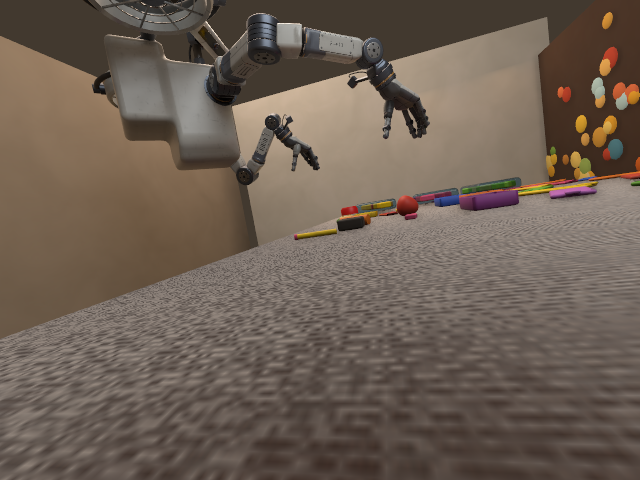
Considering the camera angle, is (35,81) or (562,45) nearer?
(35,81)

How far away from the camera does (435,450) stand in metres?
0.069

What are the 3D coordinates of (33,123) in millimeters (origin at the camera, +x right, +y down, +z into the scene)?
(-1328, -540, 1328)

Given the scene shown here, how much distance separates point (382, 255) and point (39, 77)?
76.39 inches

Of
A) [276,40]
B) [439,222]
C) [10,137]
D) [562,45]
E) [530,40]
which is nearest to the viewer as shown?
[439,222]

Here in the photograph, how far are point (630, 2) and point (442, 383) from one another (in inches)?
89.40

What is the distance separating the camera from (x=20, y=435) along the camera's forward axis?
0.341ft

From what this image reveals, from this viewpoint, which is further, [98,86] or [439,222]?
[98,86]

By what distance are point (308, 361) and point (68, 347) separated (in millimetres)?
181

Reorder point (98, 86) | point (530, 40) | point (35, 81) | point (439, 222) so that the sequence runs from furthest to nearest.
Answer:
point (530, 40) > point (35, 81) > point (98, 86) > point (439, 222)

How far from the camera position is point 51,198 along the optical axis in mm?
1356

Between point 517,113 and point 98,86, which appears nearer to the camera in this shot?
point 98,86

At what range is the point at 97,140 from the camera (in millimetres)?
1621

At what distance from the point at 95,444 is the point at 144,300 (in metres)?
0.242

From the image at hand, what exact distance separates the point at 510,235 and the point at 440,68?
2557 millimetres

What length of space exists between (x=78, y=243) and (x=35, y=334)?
5.089ft

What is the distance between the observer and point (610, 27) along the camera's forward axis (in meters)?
1.506

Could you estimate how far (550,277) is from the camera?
171 millimetres

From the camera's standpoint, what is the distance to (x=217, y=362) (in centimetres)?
13.5

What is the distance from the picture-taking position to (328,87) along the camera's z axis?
8.335ft

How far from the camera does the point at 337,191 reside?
2.645 metres

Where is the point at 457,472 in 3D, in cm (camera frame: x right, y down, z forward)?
(3.0, 5.1, 6.3)

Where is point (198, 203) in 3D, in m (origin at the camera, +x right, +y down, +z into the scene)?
(-1.023, -0.307, 2.413)
